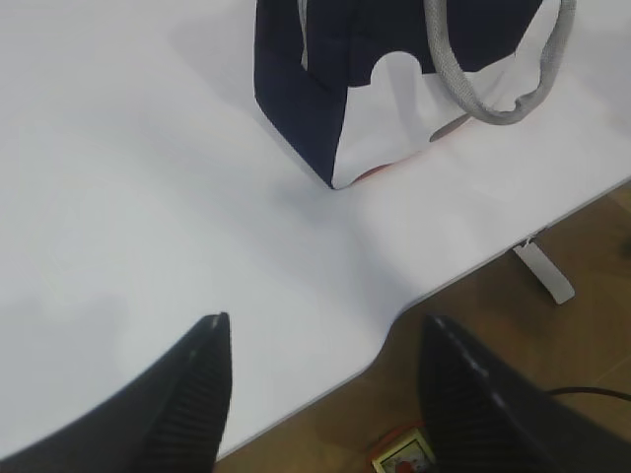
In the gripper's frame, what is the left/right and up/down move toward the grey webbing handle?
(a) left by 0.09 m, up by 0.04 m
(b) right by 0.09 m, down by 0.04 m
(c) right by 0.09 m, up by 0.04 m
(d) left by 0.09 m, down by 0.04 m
(c) right by 0.09 m, up by 0.04 m
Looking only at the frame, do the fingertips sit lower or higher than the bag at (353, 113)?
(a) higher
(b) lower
(b) lower
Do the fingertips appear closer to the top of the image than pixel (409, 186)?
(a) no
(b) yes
(a) no
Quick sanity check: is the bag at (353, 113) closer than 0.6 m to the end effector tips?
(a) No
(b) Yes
(b) Yes
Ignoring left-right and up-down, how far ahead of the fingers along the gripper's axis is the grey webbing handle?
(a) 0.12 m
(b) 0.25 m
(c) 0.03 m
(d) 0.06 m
(b) 0.25 m
